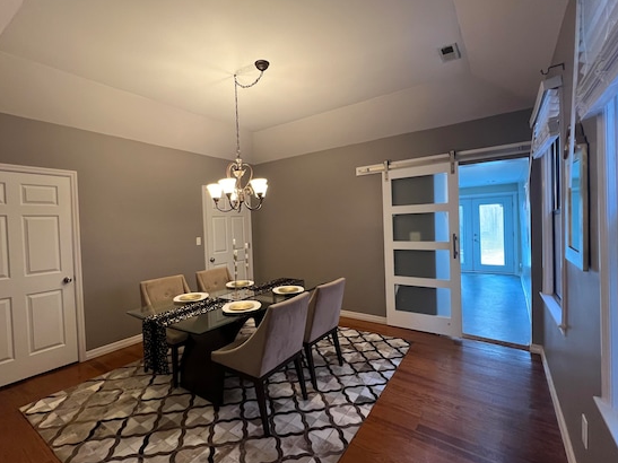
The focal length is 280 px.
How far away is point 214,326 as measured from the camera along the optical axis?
1924mm

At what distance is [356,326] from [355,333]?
10.1 inches

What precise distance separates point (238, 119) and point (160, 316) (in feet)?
8.97

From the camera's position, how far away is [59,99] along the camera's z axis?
2.53 metres

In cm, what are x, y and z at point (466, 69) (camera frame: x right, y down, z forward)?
(148, -154, 277)

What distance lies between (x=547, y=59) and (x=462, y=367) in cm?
262

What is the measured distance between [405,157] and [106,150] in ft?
11.7

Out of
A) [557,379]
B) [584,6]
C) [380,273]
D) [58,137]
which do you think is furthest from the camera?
[380,273]

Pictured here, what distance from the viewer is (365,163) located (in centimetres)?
390

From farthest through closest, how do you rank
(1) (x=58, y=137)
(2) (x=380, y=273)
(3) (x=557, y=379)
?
(2) (x=380, y=273), (1) (x=58, y=137), (3) (x=557, y=379)

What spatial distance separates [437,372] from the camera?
2.62 meters

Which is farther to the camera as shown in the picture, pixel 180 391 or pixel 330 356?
pixel 330 356

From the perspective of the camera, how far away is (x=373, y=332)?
3.54m

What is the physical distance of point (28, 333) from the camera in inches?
100

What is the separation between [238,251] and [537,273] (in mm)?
3844

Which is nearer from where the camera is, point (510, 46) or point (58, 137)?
point (510, 46)

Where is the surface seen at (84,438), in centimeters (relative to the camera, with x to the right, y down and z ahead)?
(-150, 138, 179)

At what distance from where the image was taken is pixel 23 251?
2.52 meters

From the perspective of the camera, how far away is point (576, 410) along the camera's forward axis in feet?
5.18

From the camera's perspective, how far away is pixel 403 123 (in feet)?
11.5

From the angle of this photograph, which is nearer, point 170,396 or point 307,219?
point 170,396

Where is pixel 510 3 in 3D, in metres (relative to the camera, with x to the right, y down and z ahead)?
(1.20, -1.36, 1.76)

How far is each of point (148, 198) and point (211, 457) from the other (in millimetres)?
2931
